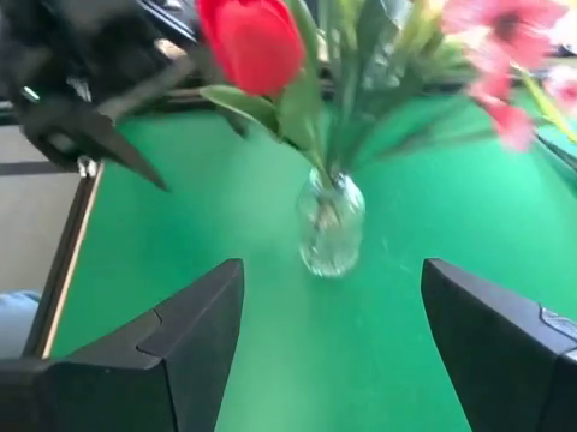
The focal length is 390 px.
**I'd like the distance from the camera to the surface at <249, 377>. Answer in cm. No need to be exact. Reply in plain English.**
The distance between the lens and the surface at <249, 377> is 36 cm.

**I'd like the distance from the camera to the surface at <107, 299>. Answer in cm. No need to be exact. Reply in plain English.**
The distance between the lens and the surface at <107, 299> is 42 cm.

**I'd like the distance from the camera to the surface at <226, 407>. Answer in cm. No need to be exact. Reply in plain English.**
The distance between the lens and the surface at <226, 407> is 35 cm.

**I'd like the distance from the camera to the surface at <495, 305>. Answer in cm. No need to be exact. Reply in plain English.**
The distance between the lens and the surface at <495, 305> is 7 cm.

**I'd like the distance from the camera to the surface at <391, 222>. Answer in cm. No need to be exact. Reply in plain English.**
The distance between the lens and the surface at <391, 222> is 45 cm.

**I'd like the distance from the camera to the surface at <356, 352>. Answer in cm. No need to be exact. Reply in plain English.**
The distance between the lens and the surface at <356, 352> is 37 cm.

